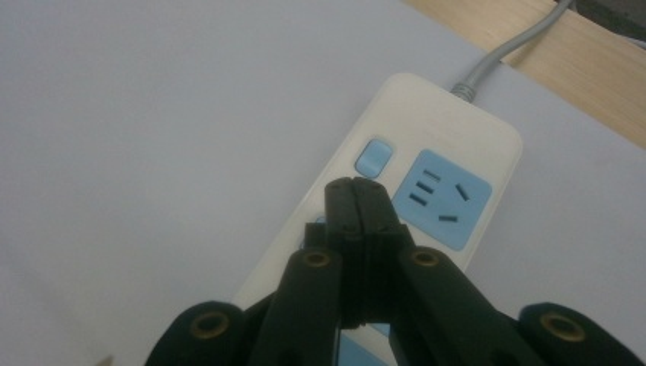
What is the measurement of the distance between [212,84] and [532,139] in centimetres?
18.6

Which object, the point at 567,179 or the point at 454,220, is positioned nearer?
the point at 454,220

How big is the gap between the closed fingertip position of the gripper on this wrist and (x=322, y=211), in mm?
29

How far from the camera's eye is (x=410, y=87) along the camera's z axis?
0.16 meters

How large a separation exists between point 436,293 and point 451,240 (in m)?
0.08

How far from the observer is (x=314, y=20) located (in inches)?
8.23

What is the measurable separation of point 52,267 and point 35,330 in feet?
0.09

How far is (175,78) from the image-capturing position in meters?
0.19

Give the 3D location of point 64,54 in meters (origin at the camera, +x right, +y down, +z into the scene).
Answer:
(-0.151, -0.075, 0.193)

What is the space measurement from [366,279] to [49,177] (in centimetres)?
17.7

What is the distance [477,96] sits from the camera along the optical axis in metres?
0.20

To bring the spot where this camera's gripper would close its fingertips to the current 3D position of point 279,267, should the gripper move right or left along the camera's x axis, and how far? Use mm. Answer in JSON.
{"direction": "left", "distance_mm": 26}

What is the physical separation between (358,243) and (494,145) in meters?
0.11

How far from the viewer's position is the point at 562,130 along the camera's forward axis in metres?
0.19

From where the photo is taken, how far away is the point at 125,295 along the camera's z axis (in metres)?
0.15

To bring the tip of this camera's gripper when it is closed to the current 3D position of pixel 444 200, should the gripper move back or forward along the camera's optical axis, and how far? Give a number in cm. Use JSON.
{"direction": "forward", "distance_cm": 2.9}

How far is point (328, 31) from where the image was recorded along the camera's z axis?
8.14 inches

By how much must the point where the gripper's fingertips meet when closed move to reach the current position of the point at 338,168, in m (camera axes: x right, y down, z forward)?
(-0.002, -0.013, 0.034)

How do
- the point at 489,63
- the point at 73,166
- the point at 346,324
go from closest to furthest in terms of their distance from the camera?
the point at 346,324 < the point at 73,166 < the point at 489,63

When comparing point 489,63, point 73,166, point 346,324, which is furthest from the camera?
point 489,63

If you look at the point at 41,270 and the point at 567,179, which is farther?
the point at 567,179

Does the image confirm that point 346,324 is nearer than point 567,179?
Yes

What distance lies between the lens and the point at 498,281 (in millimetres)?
162

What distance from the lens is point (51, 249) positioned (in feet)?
0.52

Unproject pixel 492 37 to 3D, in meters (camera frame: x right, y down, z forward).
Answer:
(0.127, -0.108, 0.245)

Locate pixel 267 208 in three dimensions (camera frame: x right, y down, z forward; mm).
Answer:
(-28, 13, 169)
